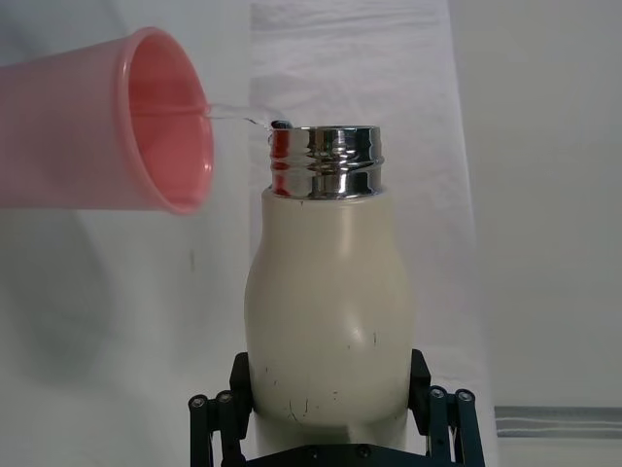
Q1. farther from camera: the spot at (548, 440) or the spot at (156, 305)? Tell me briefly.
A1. I think the spot at (548, 440).

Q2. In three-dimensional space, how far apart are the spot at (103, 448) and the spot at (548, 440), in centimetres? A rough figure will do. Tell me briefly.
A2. Close to 75 centimetres.

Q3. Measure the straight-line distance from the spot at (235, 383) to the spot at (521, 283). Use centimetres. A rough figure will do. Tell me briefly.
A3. I'd say 73 centimetres.

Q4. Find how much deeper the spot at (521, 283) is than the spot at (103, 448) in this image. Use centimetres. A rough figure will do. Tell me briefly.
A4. Something like 53 centimetres.

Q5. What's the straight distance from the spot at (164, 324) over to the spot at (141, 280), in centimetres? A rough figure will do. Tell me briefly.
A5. I'd say 4 centimetres.

